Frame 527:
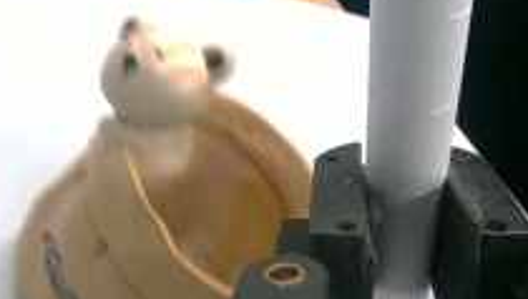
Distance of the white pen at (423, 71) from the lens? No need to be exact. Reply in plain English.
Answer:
The camera sees the white pen at (423, 71) at a depth of 83 millimetres.
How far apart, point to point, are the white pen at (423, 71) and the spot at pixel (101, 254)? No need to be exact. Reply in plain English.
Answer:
The Euclidean distance from the white pen at (423, 71) to the spot at pixel (101, 254) measures 99 millimetres.
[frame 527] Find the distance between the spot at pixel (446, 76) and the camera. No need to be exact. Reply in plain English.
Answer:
The distance from the camera to the spot at pixel (446, 76) comes out to 84 millimetres.
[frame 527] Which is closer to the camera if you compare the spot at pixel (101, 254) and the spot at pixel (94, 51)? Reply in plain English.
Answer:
Of the spot at pixel (101, 254) and the spot at pixel (94, 51), the shallower in depth is the spot at pixel (101, 254).
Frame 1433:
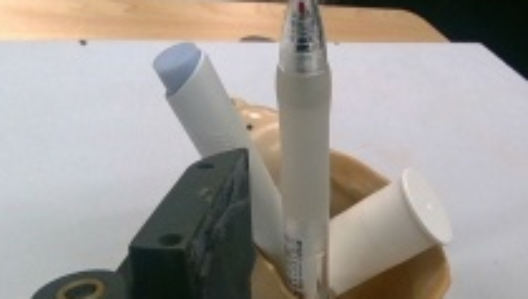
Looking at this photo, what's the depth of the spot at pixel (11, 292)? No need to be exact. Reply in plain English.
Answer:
The spot at pixel (11, 292) has a depth from the camera of 212 millimetres.
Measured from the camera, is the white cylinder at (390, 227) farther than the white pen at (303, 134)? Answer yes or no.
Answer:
yes
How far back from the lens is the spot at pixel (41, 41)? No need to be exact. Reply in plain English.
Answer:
The spot at pixel (41, 41) appears at a camera distance of 342 millimetres.
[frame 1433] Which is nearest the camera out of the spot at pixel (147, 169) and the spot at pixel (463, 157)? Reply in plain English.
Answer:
Of the spot at pixel (147, 169) and the spot at pixel (463, 157), the lower depth value goes to the spot at pixel (147, 169).
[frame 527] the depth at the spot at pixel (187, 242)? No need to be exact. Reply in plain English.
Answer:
Along the camera's viewing axis, the spot at pixel (187, 242) is 200 millimetres out.
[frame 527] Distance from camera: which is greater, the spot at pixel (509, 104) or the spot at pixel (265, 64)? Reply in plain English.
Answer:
Ranking the spot at pixel (509, 104) and the spot at pixel (265, 64) by depth, the farther comes out as the spot at pixel (509, 104).
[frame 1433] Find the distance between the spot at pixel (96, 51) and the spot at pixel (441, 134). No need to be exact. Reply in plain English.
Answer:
The 3D distance between the spot at pixel (96, 51) and the spot at pixel (441, 134) comes to 237 millimetres.
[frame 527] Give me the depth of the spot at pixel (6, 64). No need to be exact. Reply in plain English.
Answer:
The picture puts the spot at pixel (6, 64) at a depth of 253 millimetres.
